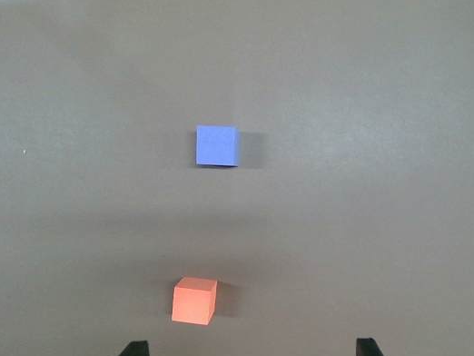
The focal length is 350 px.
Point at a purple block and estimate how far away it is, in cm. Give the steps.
Pixel: (217, 144)
Opposite edges: (196, 145), (239, 147)
Size in pixels = sqrt((239 - 196)**2 + (147 - 145)**2) = 43 px
Physical size ~ 6.6 cm
Depth = focal length * physical size / size in pixels = 350 * 6.6 / 43 = 53.7 cm
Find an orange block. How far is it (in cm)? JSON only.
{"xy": [194, 300], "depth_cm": 58.3}
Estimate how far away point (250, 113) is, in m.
0.597
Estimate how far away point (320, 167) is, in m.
0.609
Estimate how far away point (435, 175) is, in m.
0.606
